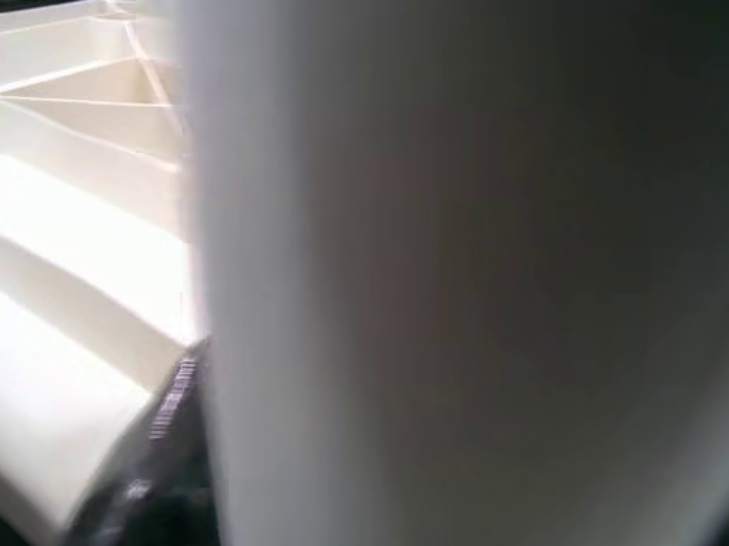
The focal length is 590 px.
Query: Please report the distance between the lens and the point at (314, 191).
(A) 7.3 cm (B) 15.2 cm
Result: (A) 7.3 cm
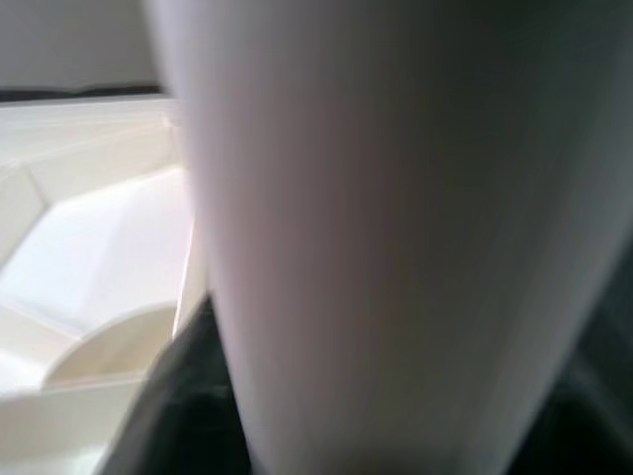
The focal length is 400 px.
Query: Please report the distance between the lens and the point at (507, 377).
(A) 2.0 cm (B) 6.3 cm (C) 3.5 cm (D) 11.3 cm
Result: (B) 6.3 cm
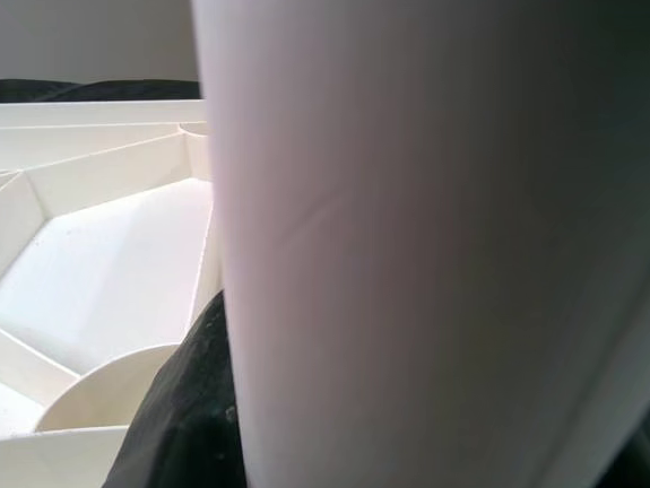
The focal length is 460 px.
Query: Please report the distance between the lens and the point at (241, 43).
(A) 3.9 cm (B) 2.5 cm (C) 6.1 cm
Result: (C) 6.1 cm
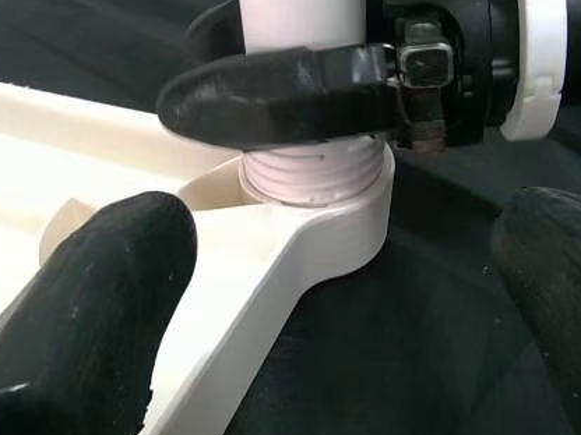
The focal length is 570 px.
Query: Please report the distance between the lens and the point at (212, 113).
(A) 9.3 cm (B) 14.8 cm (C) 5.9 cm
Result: (B) 14.8 cm
